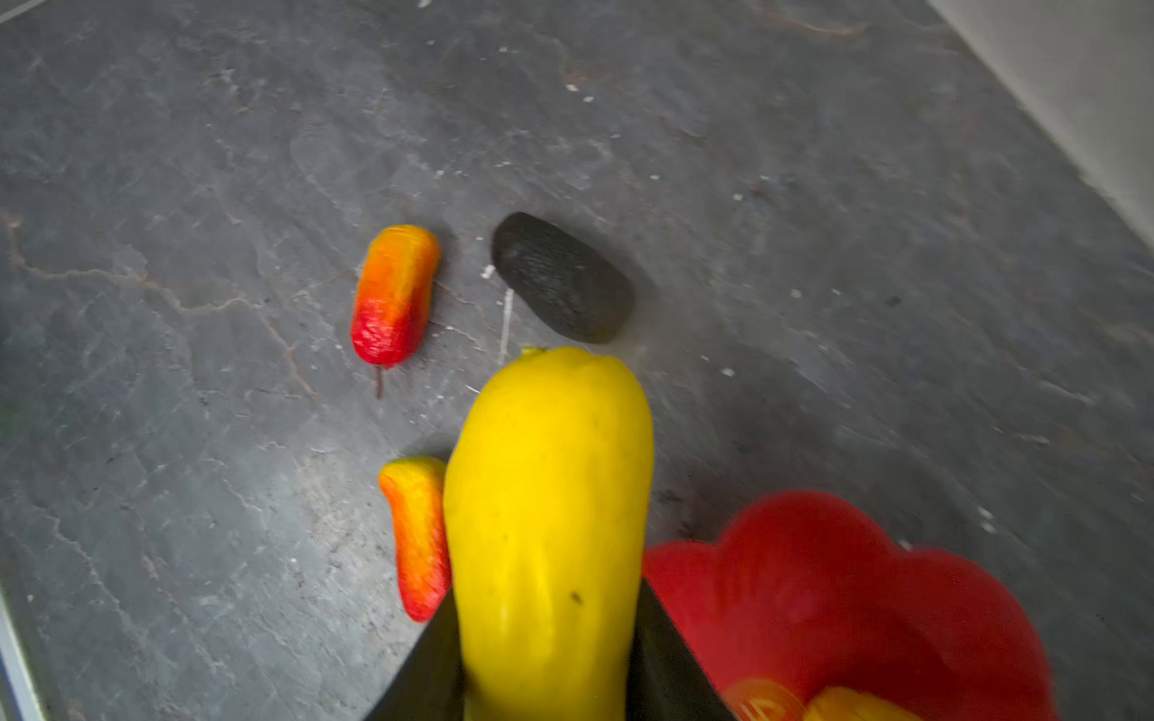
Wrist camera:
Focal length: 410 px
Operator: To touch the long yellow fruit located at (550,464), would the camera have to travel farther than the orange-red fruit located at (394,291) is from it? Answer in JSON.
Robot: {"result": "no"}
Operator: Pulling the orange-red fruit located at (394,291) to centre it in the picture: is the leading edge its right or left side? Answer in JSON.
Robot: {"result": "right"}
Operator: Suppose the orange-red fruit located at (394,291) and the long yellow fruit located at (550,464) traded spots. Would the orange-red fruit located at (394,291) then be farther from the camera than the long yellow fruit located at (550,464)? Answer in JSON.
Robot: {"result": "no"}
